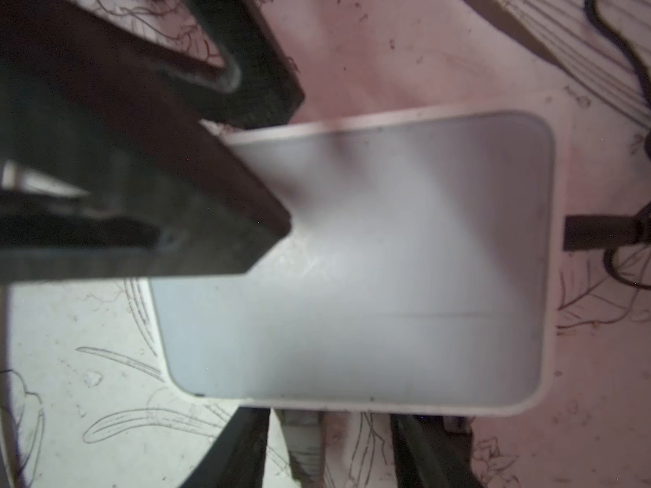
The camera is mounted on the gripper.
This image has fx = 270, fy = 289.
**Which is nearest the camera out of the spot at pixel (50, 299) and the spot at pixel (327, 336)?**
spot at pixel (327, 336)

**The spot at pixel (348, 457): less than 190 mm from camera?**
Yes

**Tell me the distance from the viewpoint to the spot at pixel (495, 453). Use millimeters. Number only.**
96

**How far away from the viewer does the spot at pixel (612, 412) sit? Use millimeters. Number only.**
91

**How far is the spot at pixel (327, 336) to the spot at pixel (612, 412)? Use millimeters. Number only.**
102

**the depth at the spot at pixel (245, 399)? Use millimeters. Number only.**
78

